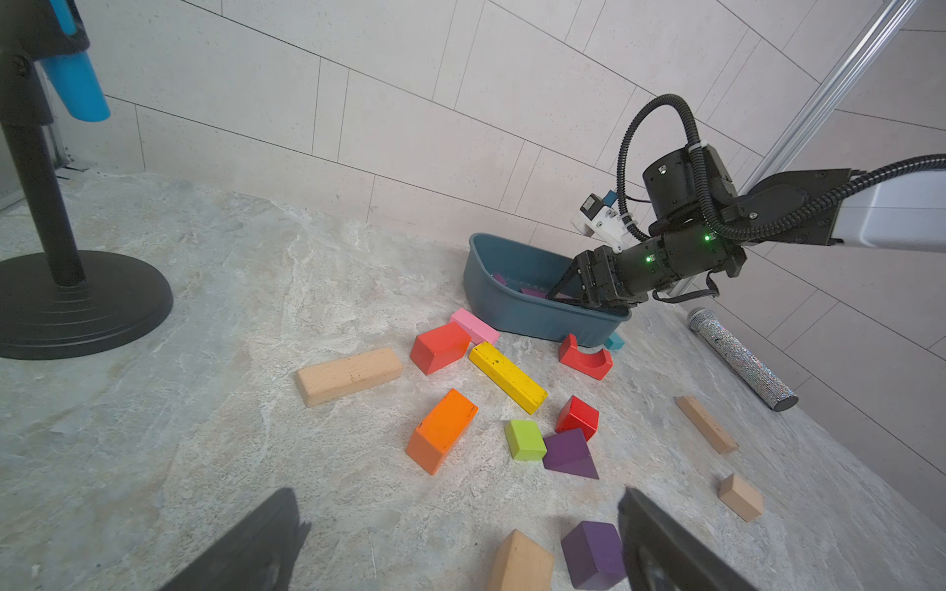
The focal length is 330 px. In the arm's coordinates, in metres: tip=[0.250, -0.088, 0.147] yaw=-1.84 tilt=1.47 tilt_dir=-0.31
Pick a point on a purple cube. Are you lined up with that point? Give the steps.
Purple cube: at (594, 553)
Going straight down, the gripper lands: below the image
Gap right in the image ≈ 0.145 m
Gap up in the image ≈ 0.054 m
Image right, in the arm's axes = (cos(yaw), sin(yaw)) = (cos(-1.84), sin(-1.84)) = (-0.266, -0.964)
Image up, in the arm's axes = (-sin(yaw), cos(yaw)) = (0.964, -0.266)
Move = gap right * image right + gap up * image up = 0.145 * (-0.266, -0.964) + 0.054 * (0.964, -0.266) = (0.013, -0.154) m
Goal = tip + move = (0.250, -0.088) + (0.013, -0.154) = (0.263, -0.242) m
Distance to move = sqrt(0.013^2 + (-0.154)^2) = 0.155 m
Lined up (within 0.02 m)? 0.155 >= 0.02, so no
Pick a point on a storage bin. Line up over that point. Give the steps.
Storage bin: at (511, 312)
Going straight down, the gripper lands: below the image
Gap right in the image ≈ 0.116 m
Gap up in the image ≈ 0.324 m
Image right, in the arm's axes = (cos(yaw), sin(yaw)) = (cos(-1.84), sin(-1.84)) = (-0.266, -0.964)
Image up, in the arm's axes = (-sin(yaw), cos(yaw)) = (0.964, -0.266)
Move = gap right * image right + gap up * image up = 0.116 * (-0.266, -0.964) + 0.324 * (0.964, -0.266) = (0.281, -0.198) m
Goal = tip + move = (0.250, -0.088) + (0.281, -0.198) = (0.531, -0.286) m
Distance to move = sqrt(0.281^2 + (-0.198)^2) = 0.344 m
Lined up to begin with (within 0.02 m)? 0.344 >= 0.02, so no
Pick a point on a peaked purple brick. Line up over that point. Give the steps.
Peaked purple brick: at (567, 452)
Going straight down, the gripper lands: below the image
Gap right in the image ≈ 0.158 m
Gap up in the image ≈ 0.142 m
Image right, in the arm's axes = (cos(yaw), sin(yaw)) = (cos(-1.84), sin(-1.84)) = (-0.266, -0.964)
Image up, in the arm's axes = (-sin(yaw), cos(yaw)) = (0.964, -0.266)
Move = gap right * image right + gap up * image up = 0.158 * (-0.266, -0.964) + 0.142 * (0.964, -0.266) = (0.095, -0.190) m
Goal = tip + move = (0.250, -0.088) + (0.095, -0.190) = (0.345, -0.278) m
Distance to move = sqrt(0.095^2 + (-0.190)^2) = 0.212 m
Lined up to begin with (within 0.02 m)? 0.212 >= 0.02, so no
